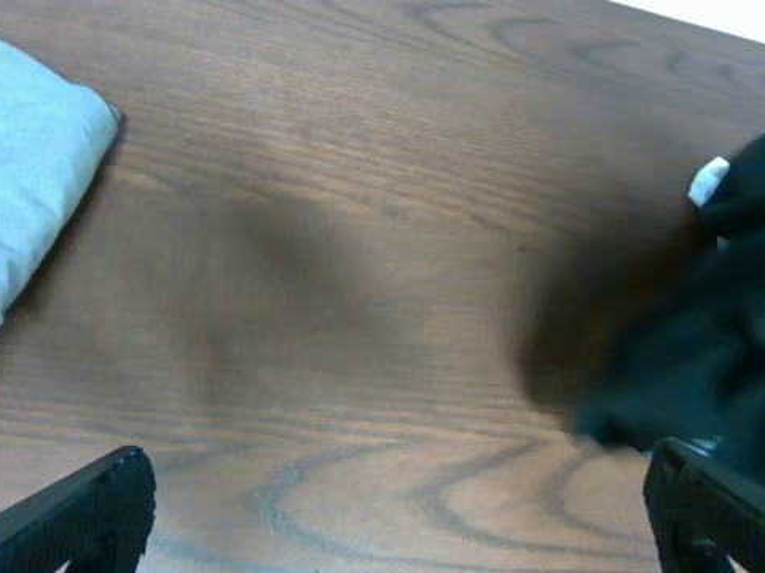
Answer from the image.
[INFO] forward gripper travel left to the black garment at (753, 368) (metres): 0.173
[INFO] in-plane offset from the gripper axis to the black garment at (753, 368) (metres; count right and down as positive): +0.209, +0.099
